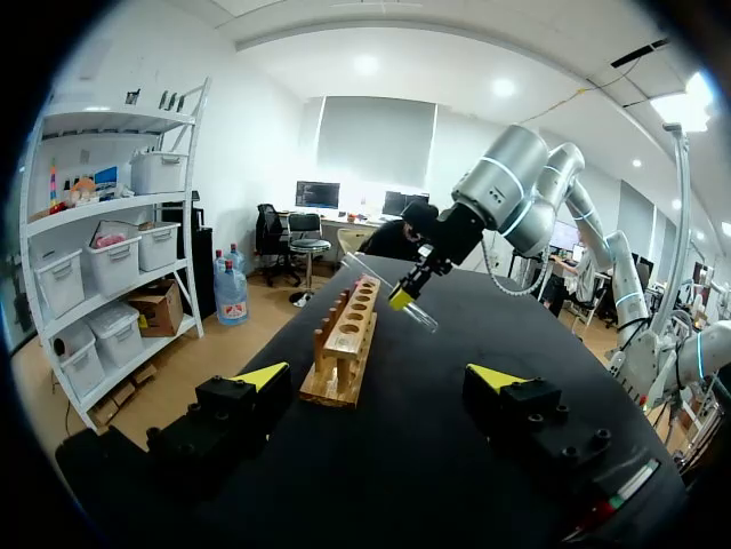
Operator: How far would I have to move to get from the surface at (332,419) to the surface at (523,165) in a straight line?
Robot: approximately 427 mm
Operator: From where this photo was taken, how far away is the surface at (567,230)?
Robot: approximately 2075 mm
Operator: Which one is less deep in the scene, the surface at (523,165) or the surface at (332,419)?
Robot: the surface at (332,419)
